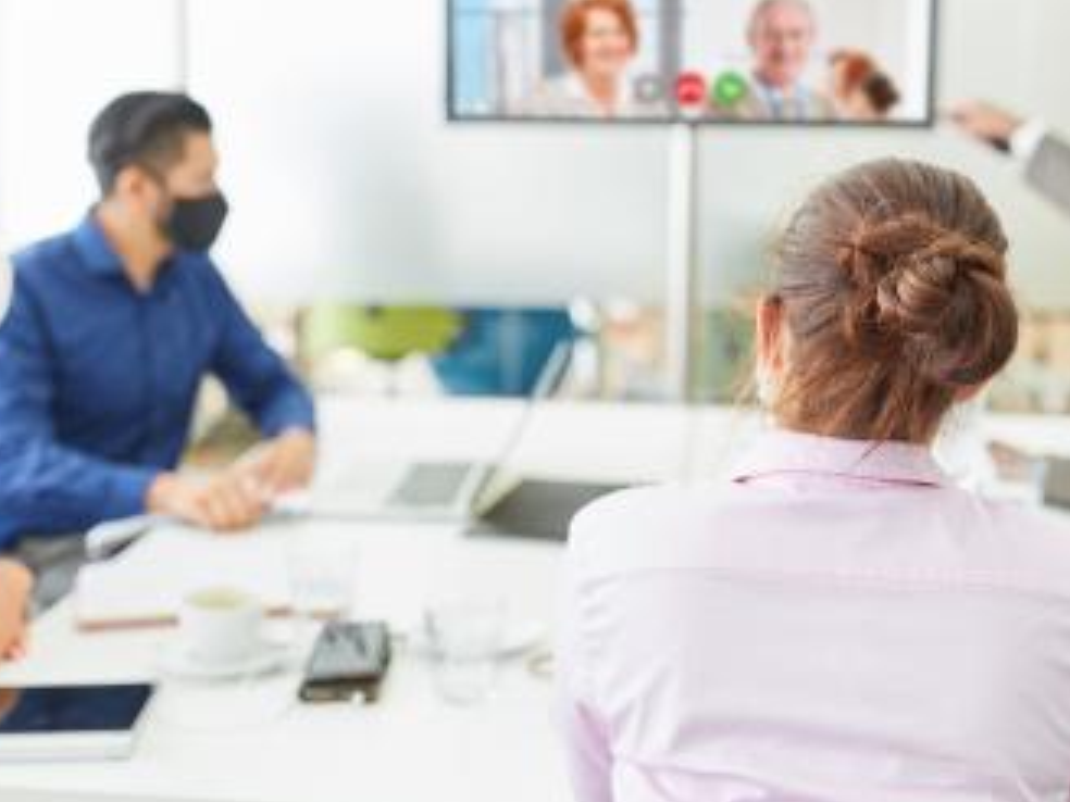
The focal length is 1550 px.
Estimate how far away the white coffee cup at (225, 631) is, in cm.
152.5
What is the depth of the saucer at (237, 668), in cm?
152.8
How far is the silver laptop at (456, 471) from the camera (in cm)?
216.4
